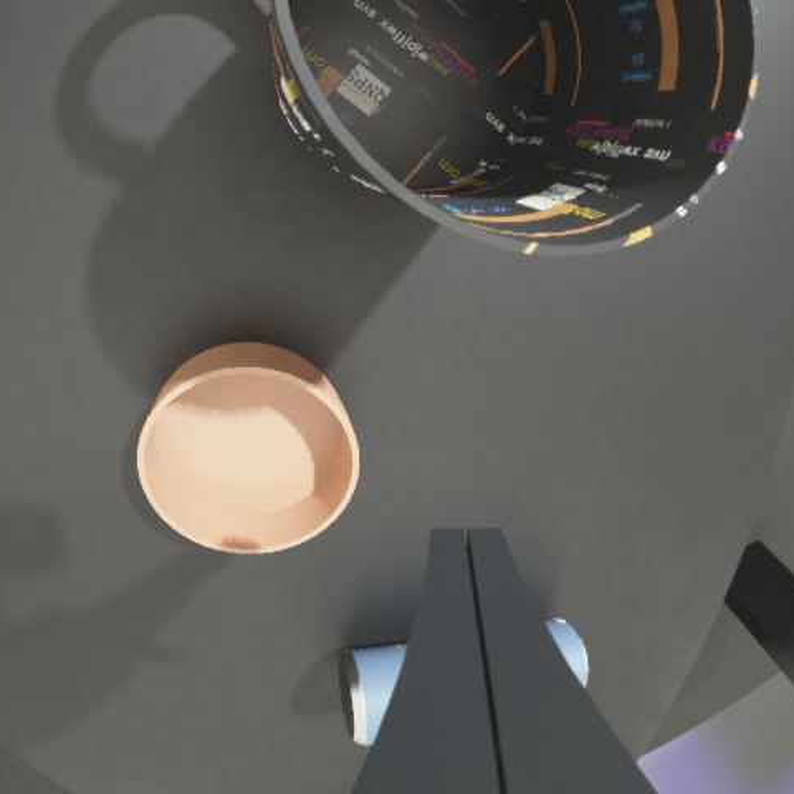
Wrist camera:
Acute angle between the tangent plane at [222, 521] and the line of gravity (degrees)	4
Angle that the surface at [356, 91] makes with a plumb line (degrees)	90
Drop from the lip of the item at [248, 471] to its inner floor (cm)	2
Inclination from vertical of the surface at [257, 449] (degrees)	90
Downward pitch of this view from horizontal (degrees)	59
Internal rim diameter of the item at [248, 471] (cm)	7
